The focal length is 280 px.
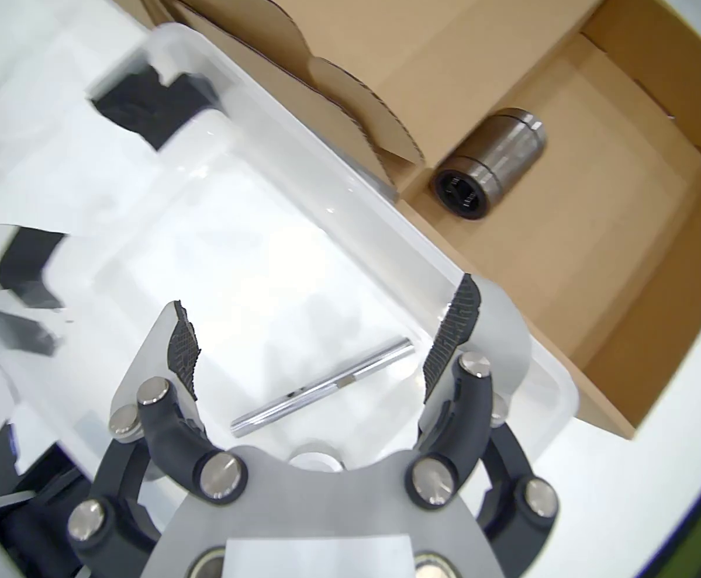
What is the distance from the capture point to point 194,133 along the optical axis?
0.228 metres

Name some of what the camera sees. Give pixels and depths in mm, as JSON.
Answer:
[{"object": "bin", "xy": [251, 263], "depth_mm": 226}, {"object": "cardboard box", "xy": [600, 251], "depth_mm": 250}]

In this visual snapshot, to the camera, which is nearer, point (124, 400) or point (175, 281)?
point (124, 400)

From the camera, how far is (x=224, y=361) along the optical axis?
0.725 ft

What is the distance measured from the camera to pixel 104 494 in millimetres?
61

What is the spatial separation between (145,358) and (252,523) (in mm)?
64

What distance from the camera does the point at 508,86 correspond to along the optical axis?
135 millimetres

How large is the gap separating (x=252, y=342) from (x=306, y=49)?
0.194 m

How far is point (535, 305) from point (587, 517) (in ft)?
0.641

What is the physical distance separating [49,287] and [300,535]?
0.259 m

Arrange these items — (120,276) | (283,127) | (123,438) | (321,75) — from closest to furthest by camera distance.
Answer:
(123,438) < (321,75) < (283,127) < (120,276)

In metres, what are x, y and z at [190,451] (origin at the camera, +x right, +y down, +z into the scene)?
(-0.037, 0.038, 0.062)

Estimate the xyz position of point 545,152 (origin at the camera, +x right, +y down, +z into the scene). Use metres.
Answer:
(0.179, -0.125, 0.251)

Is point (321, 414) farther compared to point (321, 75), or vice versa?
point (321, 414)

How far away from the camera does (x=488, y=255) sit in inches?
9.47

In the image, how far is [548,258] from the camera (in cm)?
24.6

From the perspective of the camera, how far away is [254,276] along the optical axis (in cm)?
22.6

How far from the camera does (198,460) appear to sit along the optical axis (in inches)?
2.34
